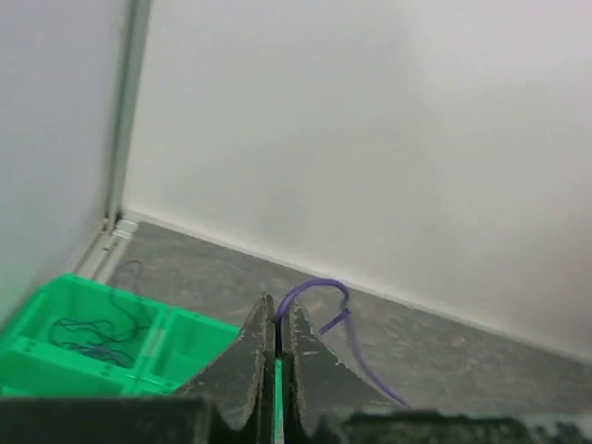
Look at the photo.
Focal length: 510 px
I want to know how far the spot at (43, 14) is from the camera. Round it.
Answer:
approximately 19in
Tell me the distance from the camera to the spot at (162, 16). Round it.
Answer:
approximately 28in
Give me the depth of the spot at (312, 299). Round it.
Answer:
approximately 34in
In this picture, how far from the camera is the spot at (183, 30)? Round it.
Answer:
approximately 29in
